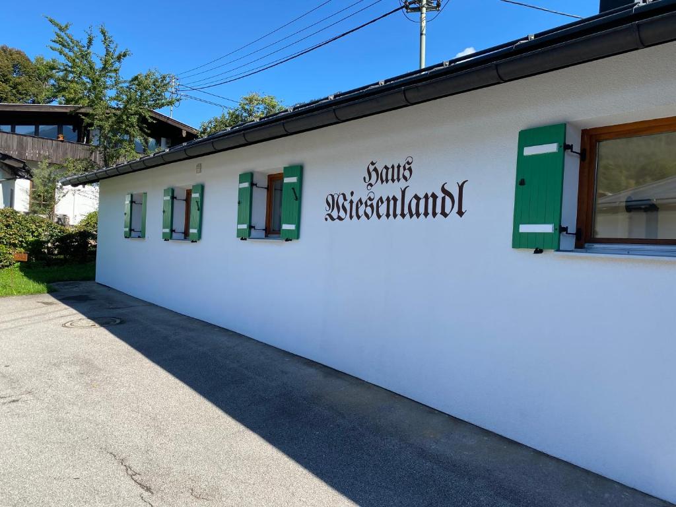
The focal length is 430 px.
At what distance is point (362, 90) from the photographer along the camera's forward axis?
4570 millimetres

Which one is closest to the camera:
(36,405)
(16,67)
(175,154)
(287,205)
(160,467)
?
(160,467)

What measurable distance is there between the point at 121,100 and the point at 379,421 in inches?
744

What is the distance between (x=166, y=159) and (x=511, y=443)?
276 inches

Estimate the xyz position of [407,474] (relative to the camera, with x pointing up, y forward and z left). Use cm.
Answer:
(-154, 303, -49)

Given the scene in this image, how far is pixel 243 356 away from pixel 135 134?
1587 cm

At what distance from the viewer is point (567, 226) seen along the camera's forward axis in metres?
3.35

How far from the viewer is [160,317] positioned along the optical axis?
8.09 metres

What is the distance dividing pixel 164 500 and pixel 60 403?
2.07m

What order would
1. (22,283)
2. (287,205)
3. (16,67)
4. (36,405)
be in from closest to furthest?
1. (36,405)
2. (287,205)
3. (22,283)
4. (16,67)

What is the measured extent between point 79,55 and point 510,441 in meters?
20.4

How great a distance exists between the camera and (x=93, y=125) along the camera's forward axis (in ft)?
58.5

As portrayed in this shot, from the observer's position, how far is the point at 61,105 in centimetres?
2372

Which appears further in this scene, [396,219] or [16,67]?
[16,67]

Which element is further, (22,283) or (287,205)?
(22,283)

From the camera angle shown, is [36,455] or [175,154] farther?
[175,154]

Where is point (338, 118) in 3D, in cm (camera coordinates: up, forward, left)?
(141, 455, -1)

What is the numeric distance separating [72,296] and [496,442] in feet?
33.0

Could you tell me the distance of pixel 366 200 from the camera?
497 cm

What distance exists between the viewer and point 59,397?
13.7 feet

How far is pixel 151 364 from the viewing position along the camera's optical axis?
531 centimetres

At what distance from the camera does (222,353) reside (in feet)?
19.2

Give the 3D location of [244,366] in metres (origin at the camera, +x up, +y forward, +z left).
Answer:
(-1.39, 5.33, 1.15)
